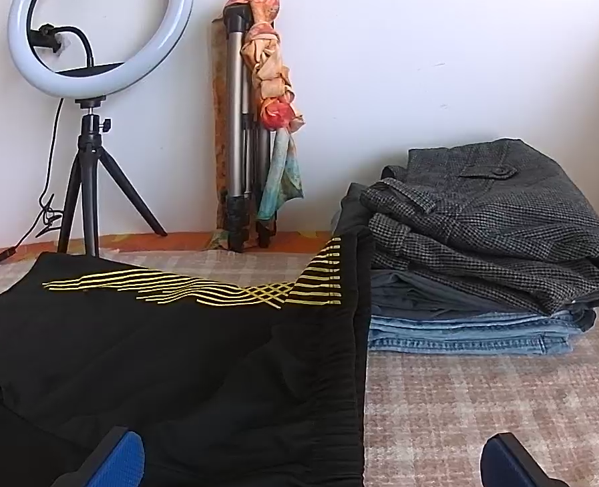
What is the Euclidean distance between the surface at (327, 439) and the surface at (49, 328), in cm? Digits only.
29.7
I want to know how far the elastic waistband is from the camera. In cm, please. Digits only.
20.0
